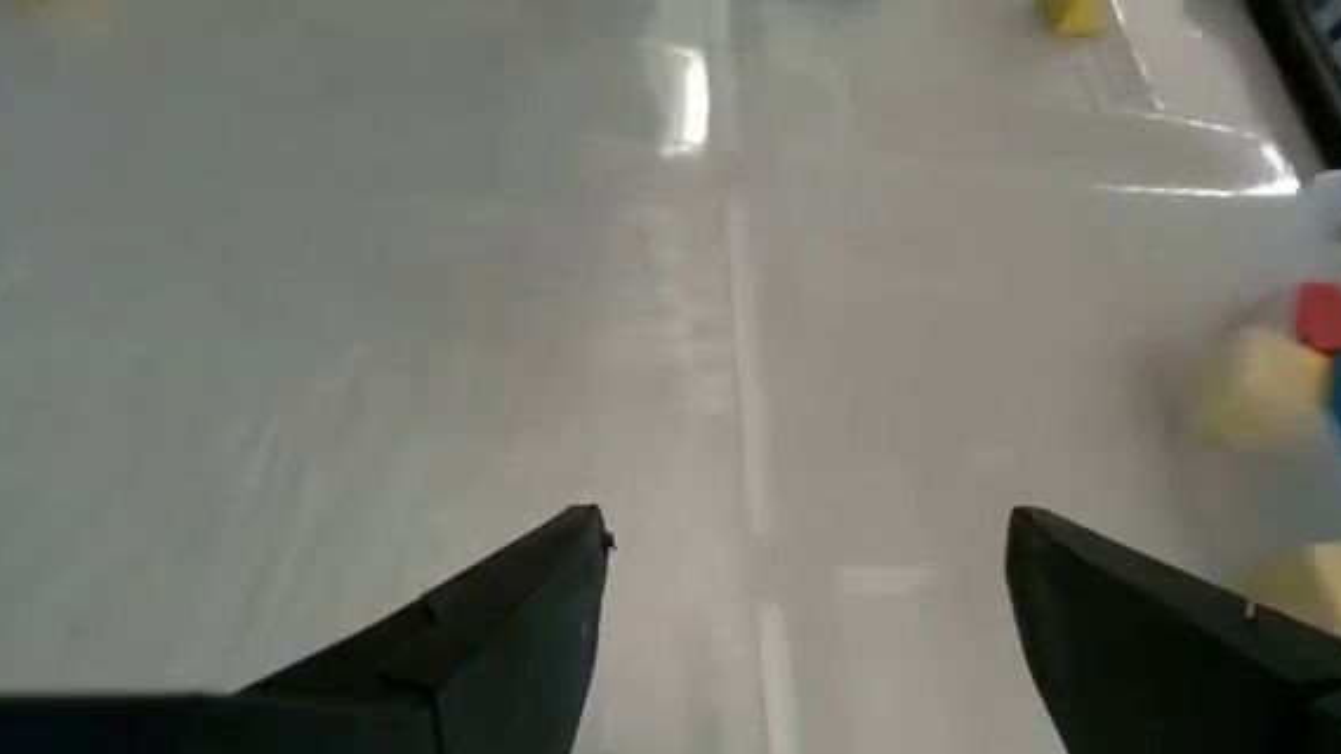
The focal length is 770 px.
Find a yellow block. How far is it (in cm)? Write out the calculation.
Location: (1266, 375)
Endpoints: (1238, 444), (1289, 341)
Size in pixels = sqrt((1289 - 1238)^2 + (444 - 341)^2) = 115 px
Physical size ≈ 3.9 cm
Depth = focal length * physical size / size in pixels = 770 * 3.9 / 115 = 26.1 cm
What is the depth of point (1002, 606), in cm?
24.6
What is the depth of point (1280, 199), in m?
0.364
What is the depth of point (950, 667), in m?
0.234
